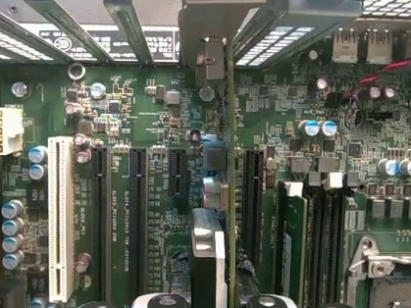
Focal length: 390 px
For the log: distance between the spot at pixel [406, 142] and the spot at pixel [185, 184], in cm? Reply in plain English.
In the real scene, the spot at pixel [406, 142] and the spot at pixel [185, 184] are separated by 12.6 cm, point to point.

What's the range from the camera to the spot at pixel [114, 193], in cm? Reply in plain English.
The distance between the lens and the spot at pixel [114, 193] is 20.9 cm.

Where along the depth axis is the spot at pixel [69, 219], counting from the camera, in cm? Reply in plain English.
The camera sees the spot at pixel [69, 219] at a depth of 20.2 cm.

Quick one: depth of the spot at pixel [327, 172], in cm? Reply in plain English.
The spot at pixel [327, 172] is at a depth of 20.9 cm.

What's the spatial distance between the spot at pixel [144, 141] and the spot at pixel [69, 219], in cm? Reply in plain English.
The spot at pixel [144, 141] and the spot at pixel [69, 219] are 5.7 cm apart.

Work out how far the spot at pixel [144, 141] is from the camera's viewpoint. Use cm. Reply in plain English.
The distance between the lens and the spot at pixel [144, 141] is 20.9 cm.

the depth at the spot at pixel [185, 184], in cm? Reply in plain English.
The scene depth at the spot at pixel [185, 184] is 20.6 cm.

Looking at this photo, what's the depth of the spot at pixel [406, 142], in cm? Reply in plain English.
The estimated depth of the spot at pixel [406, 142] from the camera is 21.9 cm.

